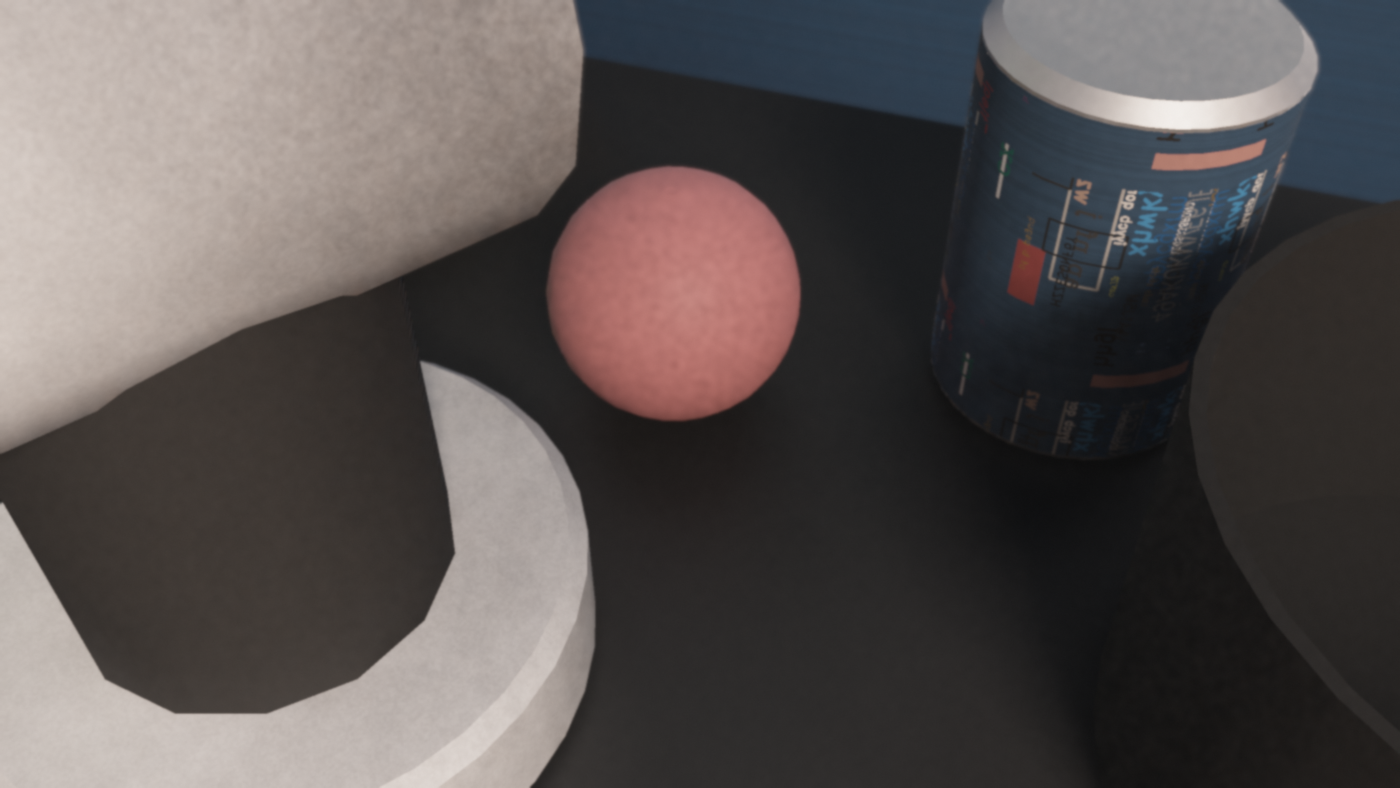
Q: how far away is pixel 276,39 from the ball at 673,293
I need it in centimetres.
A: 15.9
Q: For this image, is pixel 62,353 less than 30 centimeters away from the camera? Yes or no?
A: yes
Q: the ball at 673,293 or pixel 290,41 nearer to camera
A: pixel 290,41
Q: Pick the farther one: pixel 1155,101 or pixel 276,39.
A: pixel 1155,101
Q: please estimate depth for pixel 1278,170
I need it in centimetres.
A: 30.0
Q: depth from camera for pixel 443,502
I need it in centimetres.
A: 27.5
